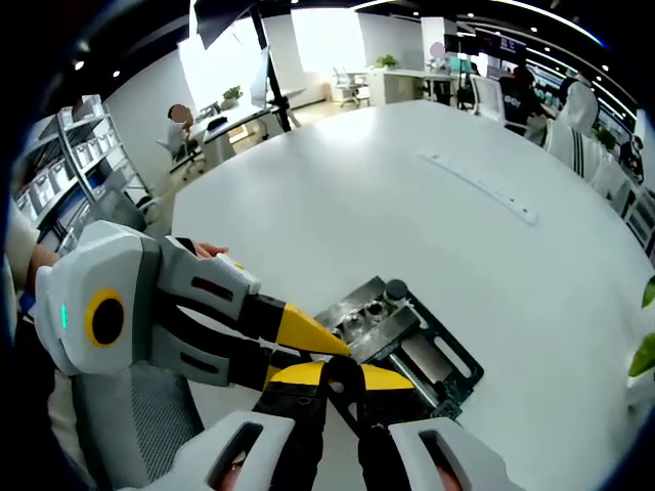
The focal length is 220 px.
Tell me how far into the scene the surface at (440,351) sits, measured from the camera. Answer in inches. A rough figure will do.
7

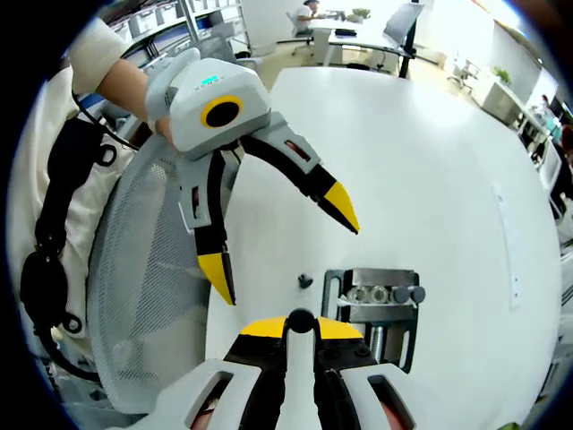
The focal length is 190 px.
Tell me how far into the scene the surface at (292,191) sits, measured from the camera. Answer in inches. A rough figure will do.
12

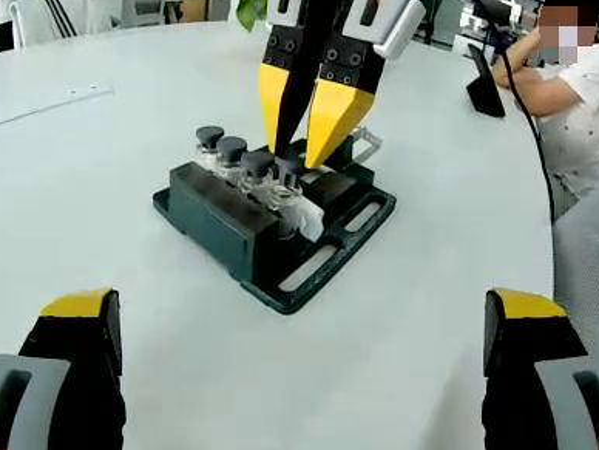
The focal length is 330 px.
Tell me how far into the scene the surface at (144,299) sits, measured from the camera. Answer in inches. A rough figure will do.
7

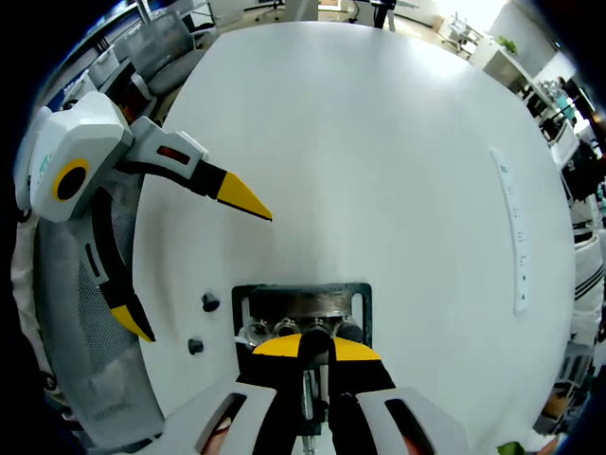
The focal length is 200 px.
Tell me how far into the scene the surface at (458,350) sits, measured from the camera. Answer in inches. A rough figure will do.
7

